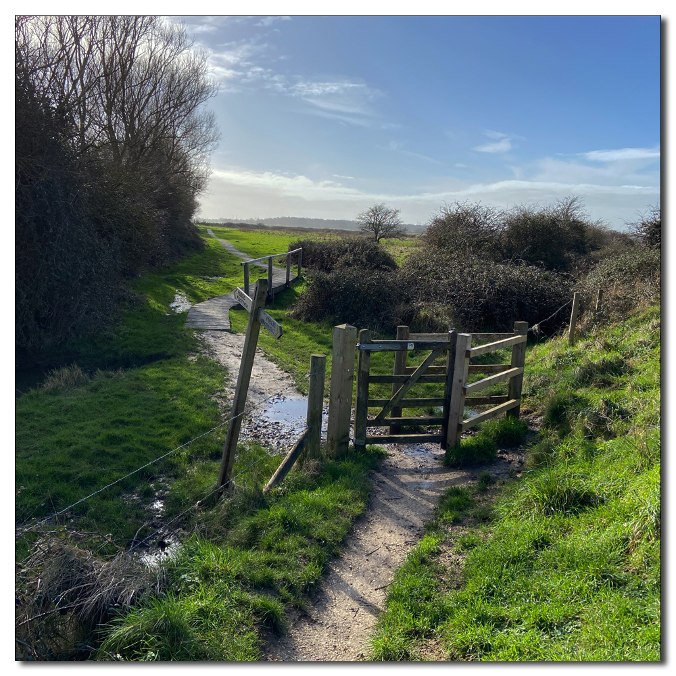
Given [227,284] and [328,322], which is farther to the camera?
[227,284]

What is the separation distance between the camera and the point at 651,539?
3.28m

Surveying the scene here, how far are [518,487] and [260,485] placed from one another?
2.95 m

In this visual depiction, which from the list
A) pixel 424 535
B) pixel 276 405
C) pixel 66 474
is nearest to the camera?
pixel 424 535

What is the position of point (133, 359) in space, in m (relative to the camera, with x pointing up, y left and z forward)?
(-0.54, 5.19, 11.64)

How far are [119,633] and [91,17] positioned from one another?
81.1 ft

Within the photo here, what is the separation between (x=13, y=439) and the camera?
11.6ft

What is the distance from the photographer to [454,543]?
4.43 meters

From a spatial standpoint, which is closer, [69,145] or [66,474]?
[66,474]

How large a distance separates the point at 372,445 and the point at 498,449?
6.07ft

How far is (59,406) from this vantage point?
848 cm

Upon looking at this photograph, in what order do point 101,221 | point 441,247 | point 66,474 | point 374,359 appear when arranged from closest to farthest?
point 66,474, point 374,359, point 101,221, point 441,247

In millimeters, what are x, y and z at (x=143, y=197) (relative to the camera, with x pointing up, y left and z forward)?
(5571, 7720, 18203)

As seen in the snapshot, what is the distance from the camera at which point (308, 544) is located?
14.4 ft

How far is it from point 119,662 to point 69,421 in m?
6.10

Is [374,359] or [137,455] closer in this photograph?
[137,455]

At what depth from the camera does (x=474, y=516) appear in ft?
16.0

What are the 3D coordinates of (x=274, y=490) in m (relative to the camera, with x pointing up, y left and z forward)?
(-1.76, 0.73, 5.30)

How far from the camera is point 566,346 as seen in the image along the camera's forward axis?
1021 centimetres

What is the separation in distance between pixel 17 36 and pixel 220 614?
55.6ft

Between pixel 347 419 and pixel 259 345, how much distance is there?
747 centimetres

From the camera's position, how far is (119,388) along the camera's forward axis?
9398mm

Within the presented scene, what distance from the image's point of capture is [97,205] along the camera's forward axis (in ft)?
46.6
